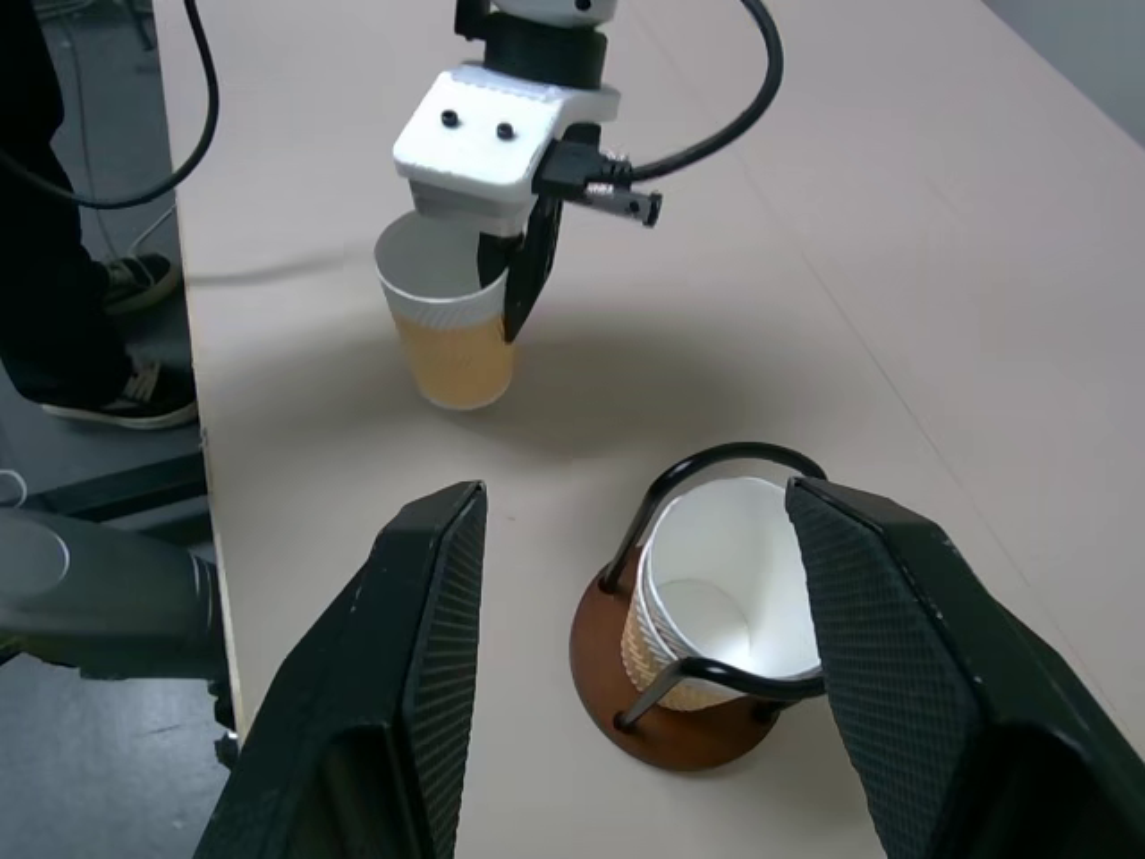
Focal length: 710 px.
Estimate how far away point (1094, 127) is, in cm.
56.5
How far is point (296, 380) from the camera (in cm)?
40.7
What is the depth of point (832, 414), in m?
0.409
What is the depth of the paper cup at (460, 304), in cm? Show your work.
True span: about 5.4 cm
Endpoints: (397, 326), (506, 290)
Span in pixels = sqrt((506 - 397)^2 + (326 - 290)^2) = 115 px
Distance = focal length * true span / span in pixels = 710 * 5.4 / 115 = 33.3 cm
